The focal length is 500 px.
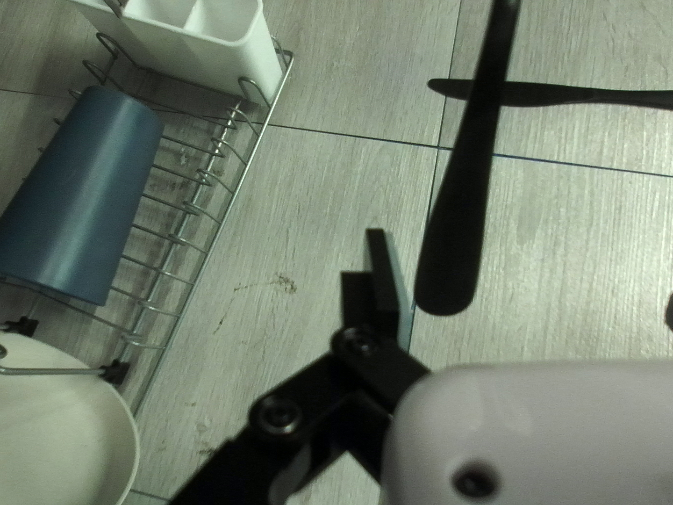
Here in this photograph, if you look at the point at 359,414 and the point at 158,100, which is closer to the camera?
the point at 359,414

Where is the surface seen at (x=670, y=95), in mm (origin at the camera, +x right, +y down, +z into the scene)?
(264, -124, 401)

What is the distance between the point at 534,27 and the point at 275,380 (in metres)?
0.362

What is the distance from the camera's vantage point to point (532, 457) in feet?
0.221

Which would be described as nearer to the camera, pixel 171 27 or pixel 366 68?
pixel 171 27

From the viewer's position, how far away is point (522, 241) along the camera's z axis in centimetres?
39.1

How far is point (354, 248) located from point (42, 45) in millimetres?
364

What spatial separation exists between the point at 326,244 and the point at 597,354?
216mm

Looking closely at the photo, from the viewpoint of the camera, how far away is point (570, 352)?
14.55 inches

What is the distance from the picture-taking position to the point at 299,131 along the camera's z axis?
43.1 centimetres

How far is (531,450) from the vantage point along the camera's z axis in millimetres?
68

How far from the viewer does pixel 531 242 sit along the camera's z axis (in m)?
0.390

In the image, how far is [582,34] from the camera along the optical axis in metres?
0.421

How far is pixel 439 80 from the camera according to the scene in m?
0.427

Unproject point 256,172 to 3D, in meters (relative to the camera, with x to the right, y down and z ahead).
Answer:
(-0.068, -0.068, 0.427)

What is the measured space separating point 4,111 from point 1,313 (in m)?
0.192

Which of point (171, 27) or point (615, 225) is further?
point (615, 225)
